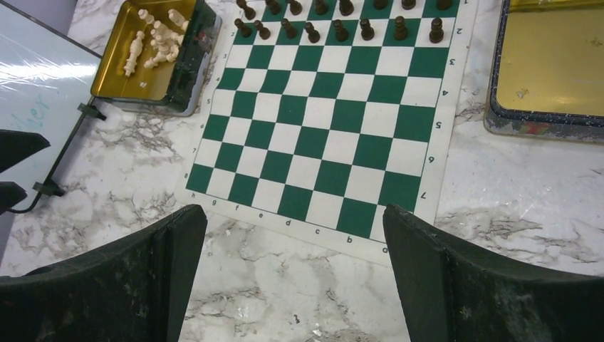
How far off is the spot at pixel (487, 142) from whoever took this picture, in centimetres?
About 30.0 centimeters

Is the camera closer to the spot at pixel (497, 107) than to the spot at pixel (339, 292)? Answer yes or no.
Yes

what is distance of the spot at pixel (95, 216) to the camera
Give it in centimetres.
About 48.9 centimeters

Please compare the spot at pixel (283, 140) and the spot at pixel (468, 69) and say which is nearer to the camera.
The spot at pixel (468, 69)

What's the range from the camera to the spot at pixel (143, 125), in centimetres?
About 49.3 centimeters

